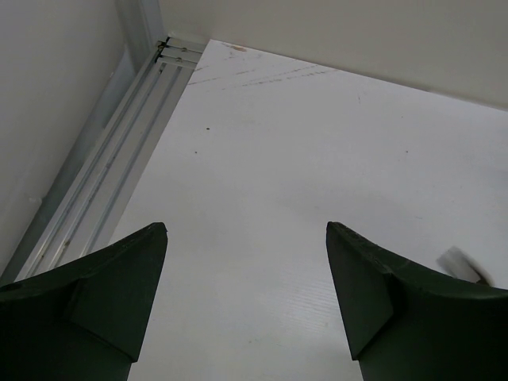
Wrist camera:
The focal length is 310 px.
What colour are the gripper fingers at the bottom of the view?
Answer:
Black
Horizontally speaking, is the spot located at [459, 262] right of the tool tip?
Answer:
Yes.
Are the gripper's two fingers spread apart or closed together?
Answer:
Spread apart
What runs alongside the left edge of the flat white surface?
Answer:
Metal rails
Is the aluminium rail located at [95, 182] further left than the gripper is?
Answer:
Yes.
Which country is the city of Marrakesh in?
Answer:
Morocco
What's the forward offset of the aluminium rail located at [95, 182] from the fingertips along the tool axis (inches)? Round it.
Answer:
8 inches.
